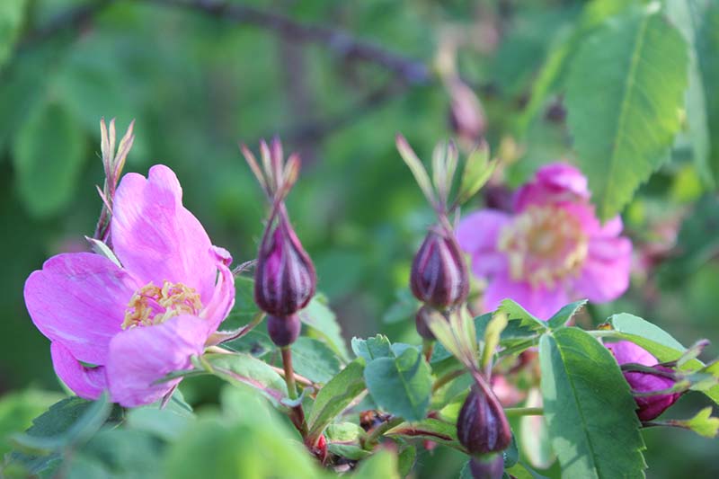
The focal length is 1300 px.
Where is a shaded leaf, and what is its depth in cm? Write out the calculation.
Location: (588, 407)
Endpoints: (559, 330), (615, 475)
Size in the image = sqrt((615 - 559)^2 + (475 - 330)^2) = 155 px
Real size ≈ 2.9 cm
Distance from the camera = focal length * real size / size in the image = 1300 * 2.9 / 155 = 24.3 cm
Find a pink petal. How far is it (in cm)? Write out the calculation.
Location: (160, 233)
Endpoints: (126, 175), (205, 303)
Size in the image = sqrt((205 - 126)^2 + (303 - 175)^2) = 150 px
Real size ≈ 3.0 cm
Distance from the camera = focal length * real size / size in the image = 1300 * 3.0 / 150 = 26.0 cm
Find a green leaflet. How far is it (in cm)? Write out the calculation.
Location: (625, 104)
Endpoints: (604, 219), (645, 9)
Size in the image = sqrt((645 - 604)^2 + (219 - 9)^2) = 214 px
Real size ≈ 5.4 cm
Distance from the camera = focal length * real size / size in the image = 1300 * 5.4 / 214 = 32.8 cm
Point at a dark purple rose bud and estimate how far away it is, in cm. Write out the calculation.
Location: (283, 271)
Endpoints: (280, 214), (285, 315)
Size in the image = sqrt((285 - 280)^2 + (315 - 214)^2) = 101 px
Real size ≈ 1.8 cm
Distance from the camera = focal length * real size / size in the image = 1300 * 1.8 / 101 = 23.2 cm
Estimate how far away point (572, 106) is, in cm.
33.2
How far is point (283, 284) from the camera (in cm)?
22.9
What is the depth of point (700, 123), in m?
0.35
